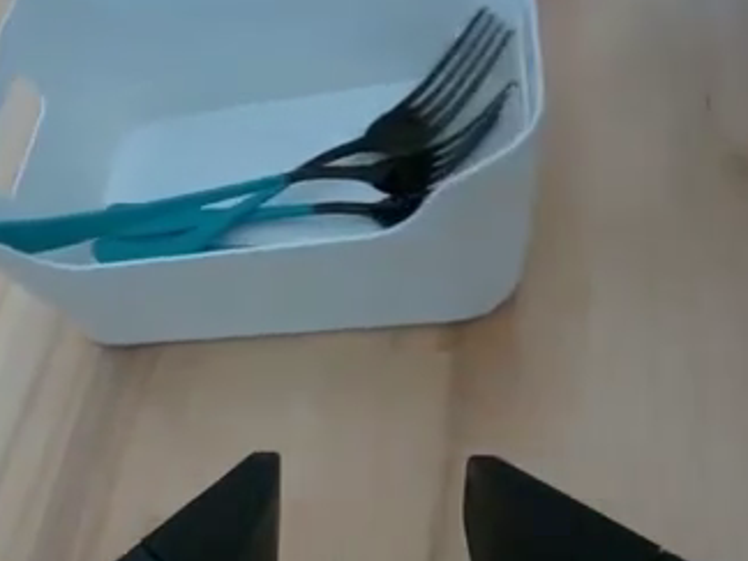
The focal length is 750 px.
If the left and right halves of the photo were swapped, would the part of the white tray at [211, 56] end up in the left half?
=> No
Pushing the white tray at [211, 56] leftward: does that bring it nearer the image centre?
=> No
